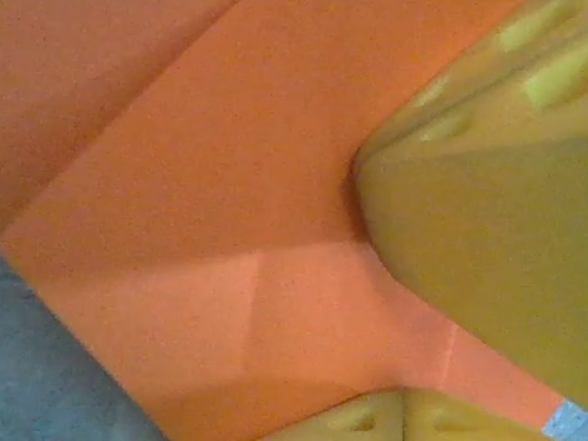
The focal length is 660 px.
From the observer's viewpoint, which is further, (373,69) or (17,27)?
(373,69)

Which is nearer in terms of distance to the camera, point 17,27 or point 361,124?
point 17,27

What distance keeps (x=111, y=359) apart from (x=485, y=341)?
39 millimetres

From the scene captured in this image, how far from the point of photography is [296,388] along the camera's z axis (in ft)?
0.27

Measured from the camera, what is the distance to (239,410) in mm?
78

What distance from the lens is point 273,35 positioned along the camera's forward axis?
0.227 feet

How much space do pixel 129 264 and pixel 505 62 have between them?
0.05 metres

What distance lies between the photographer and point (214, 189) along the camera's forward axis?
0.229 ft

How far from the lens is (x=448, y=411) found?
3.24 inches

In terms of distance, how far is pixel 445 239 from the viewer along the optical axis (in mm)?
68

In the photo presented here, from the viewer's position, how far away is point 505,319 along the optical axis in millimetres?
66

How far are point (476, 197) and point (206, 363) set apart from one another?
0.04m

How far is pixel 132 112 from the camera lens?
6.3cm

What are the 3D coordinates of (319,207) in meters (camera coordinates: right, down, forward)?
(0.003, -0.002, 0.078)

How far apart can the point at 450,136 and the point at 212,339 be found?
3.4 centimetres

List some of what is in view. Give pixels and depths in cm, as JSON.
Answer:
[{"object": "orange paper", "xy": [231, 30], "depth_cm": 6.7}]

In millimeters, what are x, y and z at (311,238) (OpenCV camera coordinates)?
(2, 2, 79)
